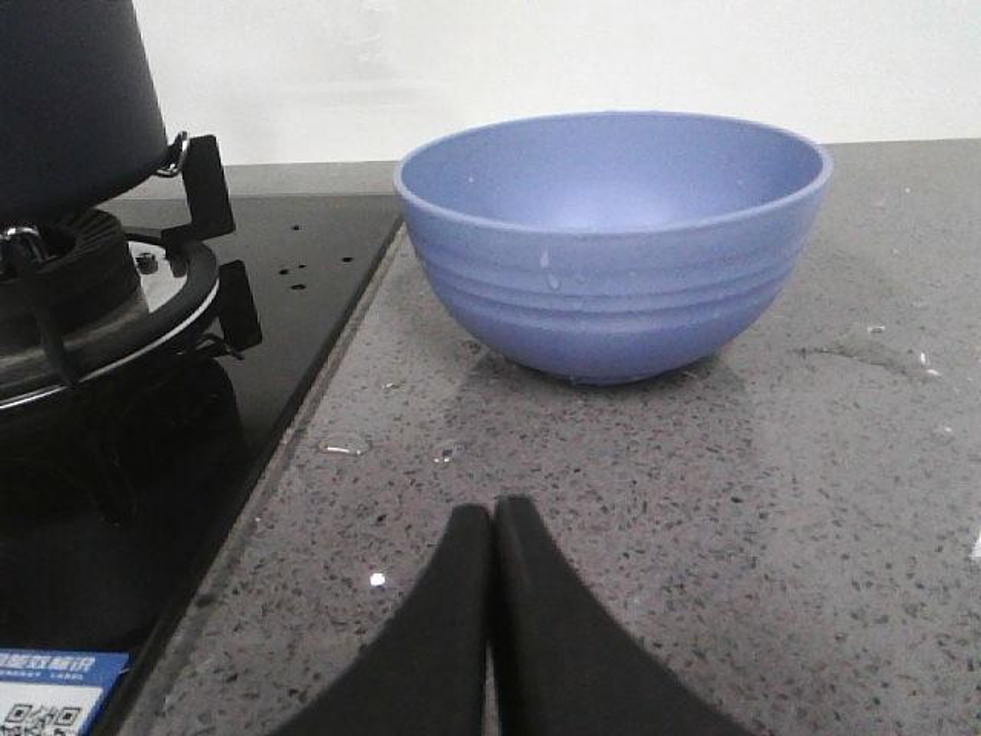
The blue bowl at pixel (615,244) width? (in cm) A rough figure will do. 12 cm
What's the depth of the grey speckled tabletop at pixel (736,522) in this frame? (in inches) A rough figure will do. 8 in
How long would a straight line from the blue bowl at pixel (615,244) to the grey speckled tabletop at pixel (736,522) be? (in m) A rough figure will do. 0.08 m
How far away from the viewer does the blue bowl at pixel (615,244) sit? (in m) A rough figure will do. 0.20 m
